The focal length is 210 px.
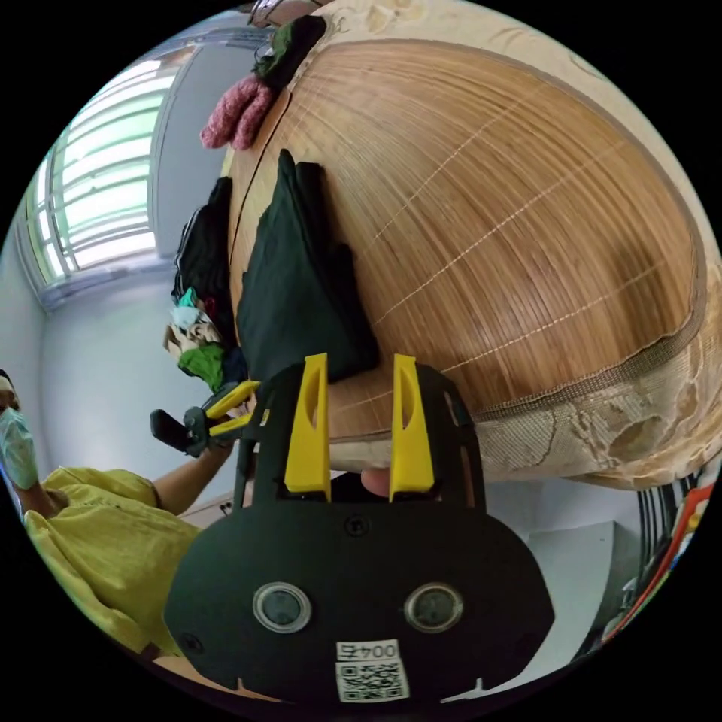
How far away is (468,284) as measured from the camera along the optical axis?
4.82 inches

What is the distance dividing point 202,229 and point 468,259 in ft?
3.230

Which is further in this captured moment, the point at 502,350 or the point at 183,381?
the point at 183,381

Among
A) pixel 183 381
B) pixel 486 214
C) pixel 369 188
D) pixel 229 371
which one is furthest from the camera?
pixel 183 381

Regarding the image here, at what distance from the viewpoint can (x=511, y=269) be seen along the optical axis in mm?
98

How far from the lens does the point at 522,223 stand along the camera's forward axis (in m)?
0.083

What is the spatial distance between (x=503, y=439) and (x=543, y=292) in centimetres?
10.0

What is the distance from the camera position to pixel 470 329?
0.129m

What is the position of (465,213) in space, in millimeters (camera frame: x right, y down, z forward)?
(69, -102, 108)

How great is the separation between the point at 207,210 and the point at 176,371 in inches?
72.59

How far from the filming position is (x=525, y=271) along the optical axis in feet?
0.301

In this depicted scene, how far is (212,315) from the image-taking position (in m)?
0.730

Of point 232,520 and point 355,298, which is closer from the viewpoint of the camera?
point 232,520

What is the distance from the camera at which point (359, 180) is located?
16.5 cm

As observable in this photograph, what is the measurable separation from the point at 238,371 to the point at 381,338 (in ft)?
2.603

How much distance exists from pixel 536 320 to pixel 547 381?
0.037 meters

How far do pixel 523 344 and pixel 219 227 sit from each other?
1026 millimetres

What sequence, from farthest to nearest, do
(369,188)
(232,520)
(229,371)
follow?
1. (229,371)
2. (369,188)
3. (232,520)

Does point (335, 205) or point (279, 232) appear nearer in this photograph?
point (335, 205)

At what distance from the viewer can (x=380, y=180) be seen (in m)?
0.148

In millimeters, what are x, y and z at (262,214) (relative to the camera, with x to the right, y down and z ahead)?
(-223, -339, 364)

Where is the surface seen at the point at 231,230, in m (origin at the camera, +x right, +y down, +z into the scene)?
(-0.492, -0.510, 0.598)

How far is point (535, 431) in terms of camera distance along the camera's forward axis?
0.104m
